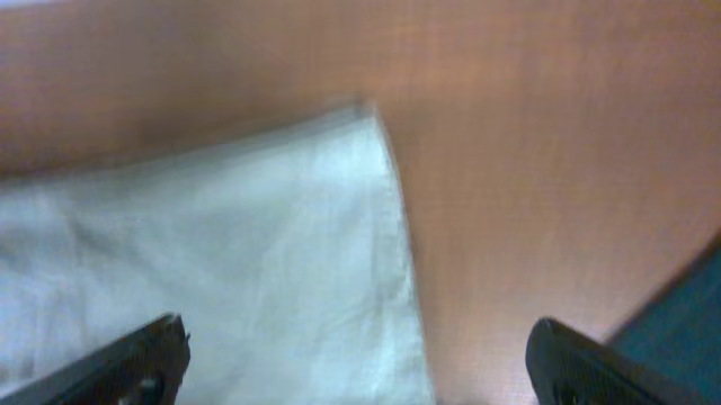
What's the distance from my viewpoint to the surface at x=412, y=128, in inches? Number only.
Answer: 11.7
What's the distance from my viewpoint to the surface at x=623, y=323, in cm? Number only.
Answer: 25.2
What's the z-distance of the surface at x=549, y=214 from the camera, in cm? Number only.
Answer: 27.0
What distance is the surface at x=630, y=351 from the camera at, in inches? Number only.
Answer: 9.8
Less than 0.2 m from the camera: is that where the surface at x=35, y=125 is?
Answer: No
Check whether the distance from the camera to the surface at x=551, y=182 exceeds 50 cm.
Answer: No
